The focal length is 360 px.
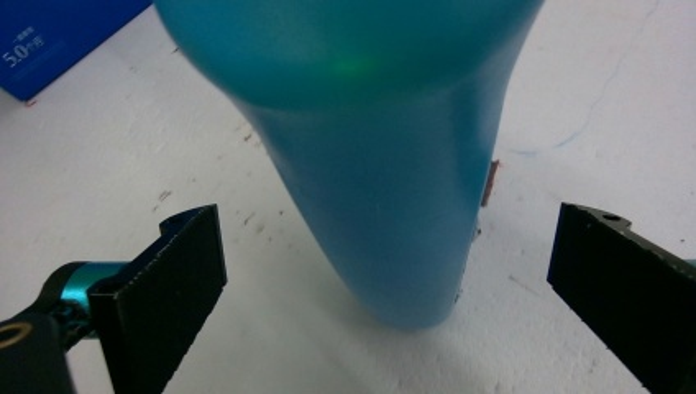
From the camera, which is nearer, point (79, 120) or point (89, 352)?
point (89, 352)

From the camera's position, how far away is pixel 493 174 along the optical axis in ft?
0.638

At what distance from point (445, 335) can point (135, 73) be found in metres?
0.308

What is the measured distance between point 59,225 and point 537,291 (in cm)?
28.9

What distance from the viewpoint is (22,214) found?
0.246 meters

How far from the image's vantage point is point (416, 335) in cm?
16.4

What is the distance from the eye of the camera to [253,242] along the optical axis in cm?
20.2

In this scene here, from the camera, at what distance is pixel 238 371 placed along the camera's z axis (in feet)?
0.561

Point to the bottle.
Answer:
(386,164)

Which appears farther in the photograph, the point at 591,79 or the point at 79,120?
the point at 79,120

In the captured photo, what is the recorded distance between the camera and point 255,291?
18.8 centimetres

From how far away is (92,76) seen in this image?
12.06 inches

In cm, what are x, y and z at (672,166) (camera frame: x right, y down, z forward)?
(16.4, -1.5, 17.9)

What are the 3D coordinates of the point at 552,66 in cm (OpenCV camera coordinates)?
(12.7, -8.1, 22.0)

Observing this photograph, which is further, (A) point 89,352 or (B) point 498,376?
(A) point 89,352

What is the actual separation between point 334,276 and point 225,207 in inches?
3.24

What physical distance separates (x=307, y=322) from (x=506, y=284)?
9.7cm

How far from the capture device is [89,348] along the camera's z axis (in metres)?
0.191
